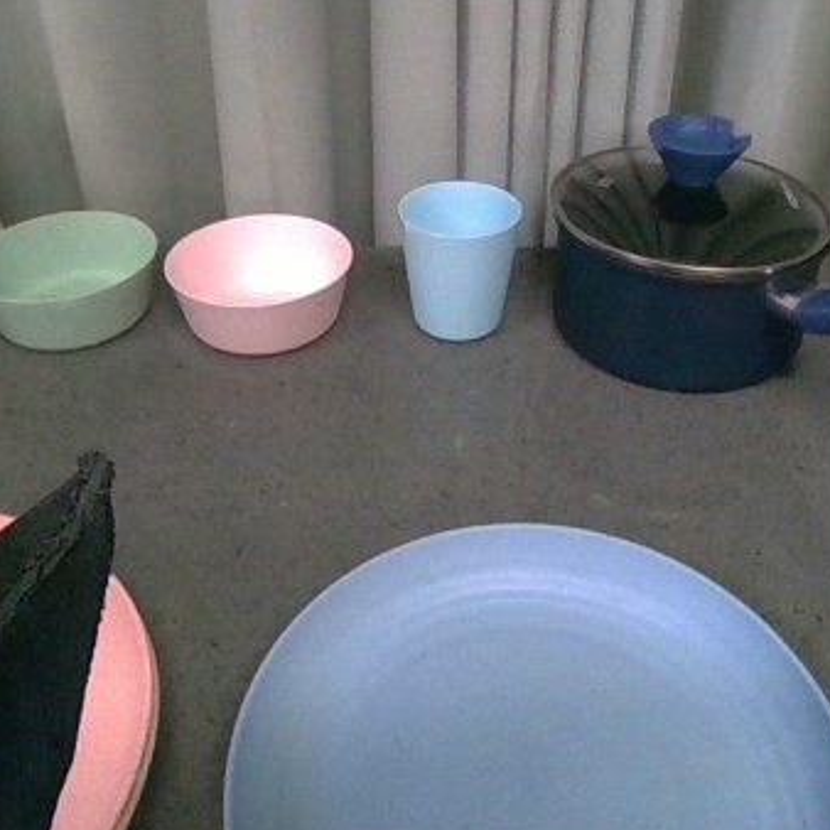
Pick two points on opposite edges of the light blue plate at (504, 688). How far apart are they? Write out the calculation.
Physical span ≈ 21.6 cm
Edge pixels: (249, 692), (821, 692)
Span in the image = 821 - 249 = 572 px
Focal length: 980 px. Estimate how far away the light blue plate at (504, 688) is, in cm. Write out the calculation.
Depth = focal length × physical span / span in the image = 980 × 21.6 / 572 = 37.0 cm
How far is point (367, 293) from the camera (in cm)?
66.7
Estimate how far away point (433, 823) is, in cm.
34.5
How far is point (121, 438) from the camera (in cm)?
53.4
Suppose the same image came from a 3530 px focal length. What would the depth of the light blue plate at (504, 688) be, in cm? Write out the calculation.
Depth = focal length × physical span / span in the image = 3530 × 21.6 / 572 = 133.3 cm
